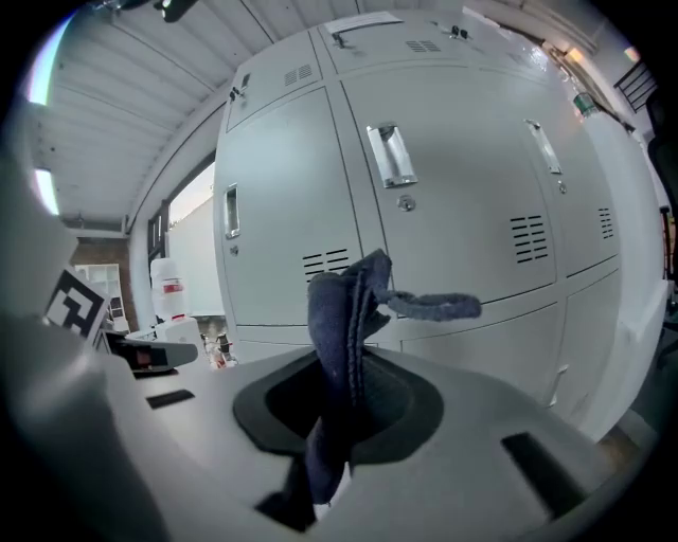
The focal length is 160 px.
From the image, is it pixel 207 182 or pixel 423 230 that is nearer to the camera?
pixel 423 230

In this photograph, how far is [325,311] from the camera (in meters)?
0.087

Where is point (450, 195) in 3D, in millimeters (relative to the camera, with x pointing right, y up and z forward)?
(136, 88, 166)

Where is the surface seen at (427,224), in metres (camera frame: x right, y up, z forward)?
(0.104, 0.050, 0.176)

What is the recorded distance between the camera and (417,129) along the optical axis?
16.9 cm

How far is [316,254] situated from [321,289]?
0.422 ft

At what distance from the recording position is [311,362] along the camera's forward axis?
0.258ft

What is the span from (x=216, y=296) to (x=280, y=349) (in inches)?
61.81

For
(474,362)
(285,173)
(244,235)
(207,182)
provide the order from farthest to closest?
(207,182) > (244,235) > (285,173) > (474,362)

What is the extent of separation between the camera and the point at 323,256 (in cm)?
21.3

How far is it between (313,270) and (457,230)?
192 millimetres

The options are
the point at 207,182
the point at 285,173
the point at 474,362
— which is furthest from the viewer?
the point at 207,182

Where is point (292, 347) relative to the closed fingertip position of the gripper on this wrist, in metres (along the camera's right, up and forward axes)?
(-0.069, -0.076, 0.126)

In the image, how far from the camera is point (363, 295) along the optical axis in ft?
0.304

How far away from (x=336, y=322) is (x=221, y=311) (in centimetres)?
174.9

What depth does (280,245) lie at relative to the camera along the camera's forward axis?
0.230 metres

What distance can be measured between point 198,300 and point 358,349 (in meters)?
2.152

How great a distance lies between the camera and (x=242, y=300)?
0.258 metres

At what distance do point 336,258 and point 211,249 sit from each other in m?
1.675

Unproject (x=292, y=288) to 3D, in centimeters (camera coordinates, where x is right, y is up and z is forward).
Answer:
(-7.0, -3.2, 22.8)

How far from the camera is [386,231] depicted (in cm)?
19.0

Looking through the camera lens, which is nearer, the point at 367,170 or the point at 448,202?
the point at 448,202

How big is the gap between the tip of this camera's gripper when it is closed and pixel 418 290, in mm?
129

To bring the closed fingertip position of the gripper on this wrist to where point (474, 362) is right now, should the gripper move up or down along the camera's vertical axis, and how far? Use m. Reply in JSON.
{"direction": "down", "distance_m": 0.079}

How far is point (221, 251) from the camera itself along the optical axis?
0.269 meters

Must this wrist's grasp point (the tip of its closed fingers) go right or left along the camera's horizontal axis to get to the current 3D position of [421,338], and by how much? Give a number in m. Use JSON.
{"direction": "right", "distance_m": 0.110}
